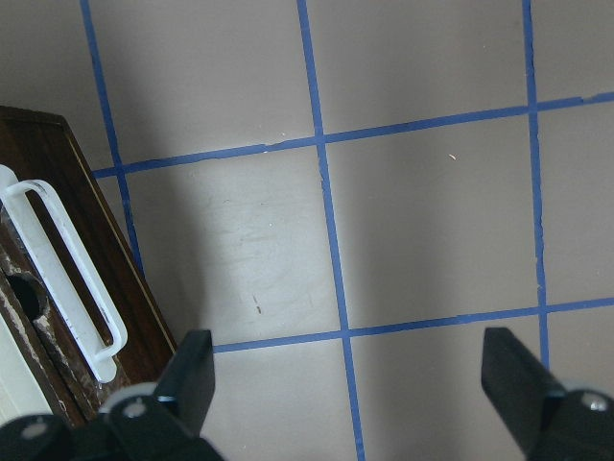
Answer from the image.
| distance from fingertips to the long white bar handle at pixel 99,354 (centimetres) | 30.1 |
